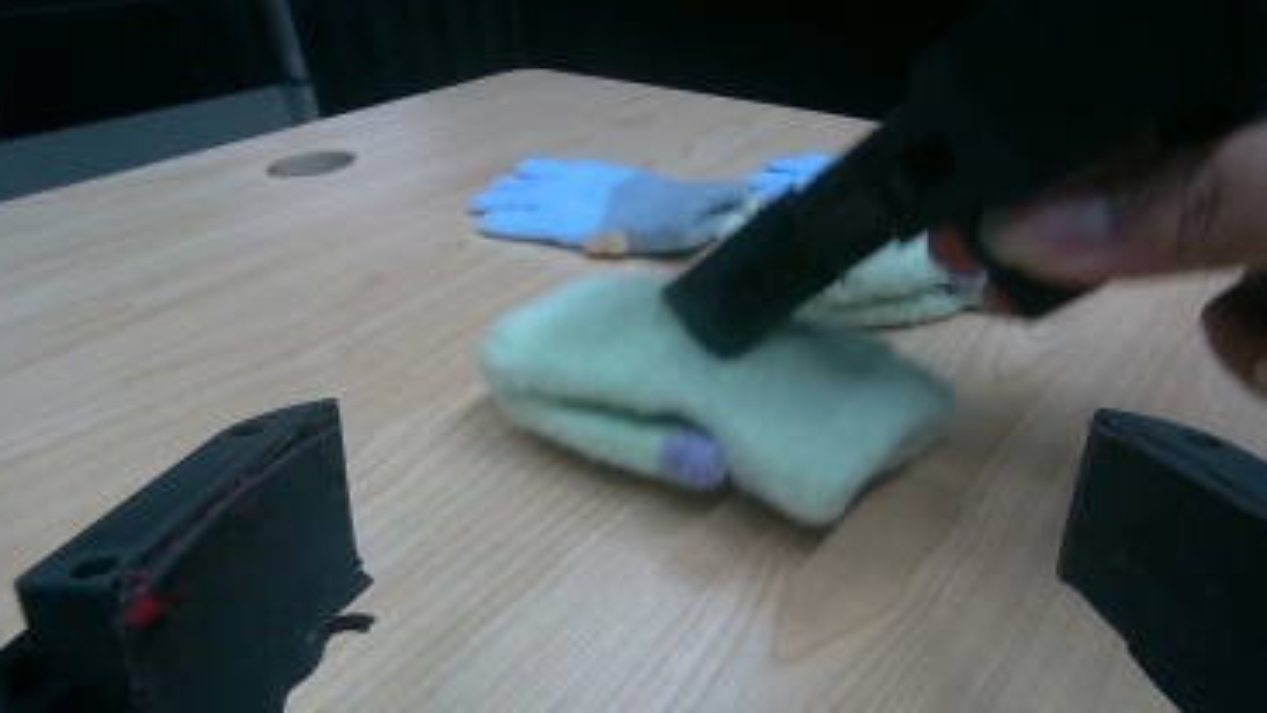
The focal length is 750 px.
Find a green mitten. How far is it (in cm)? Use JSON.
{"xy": [808, 417], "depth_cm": 17.4}
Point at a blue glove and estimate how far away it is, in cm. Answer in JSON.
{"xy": [597, 209], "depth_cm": 33.0}
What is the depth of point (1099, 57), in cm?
10.7
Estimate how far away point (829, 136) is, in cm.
44.2
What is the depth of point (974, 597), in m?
0.16
